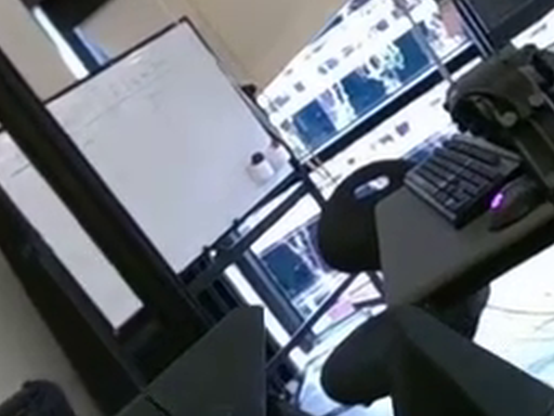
[request] what depth is pixel (124,111) at
Tell me briefly.
[reply] The estimated depth of pixel (124,111) from the camera is 2.93 m.
[request] distance from camera to pixel (161,406)? Tell me briefly.
[reply] The range from the camera to pixel (161,406) is 0.07 m.
[request] Report the depth value at pixel (260,343). Tell me briefly.
[reply] The z-distance from the camera to pixel (260,343) is 0.09 m.
[request] Give me the direct distance from pixel (273,349) to pixel (462,406). Tell me briefly.
[reply] As the crow flies, pixel (273,349) to pixel (462,406) is 3.19 m.
[request] Distance from pixel (245,128) to pixel (260,343)? Tell me briefly.
[reply] Pixel (245,128) lies at a distance from pixel (260,343) of about 3.15 m.
